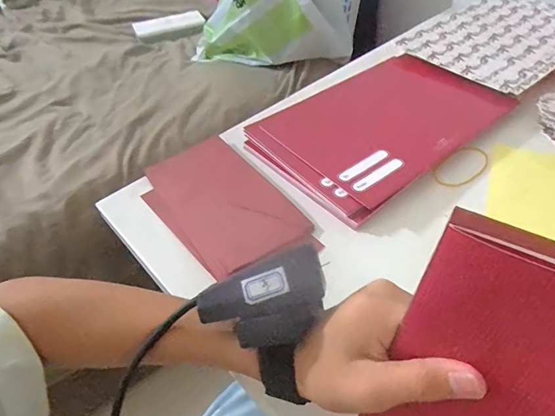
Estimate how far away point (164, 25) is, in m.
0.978
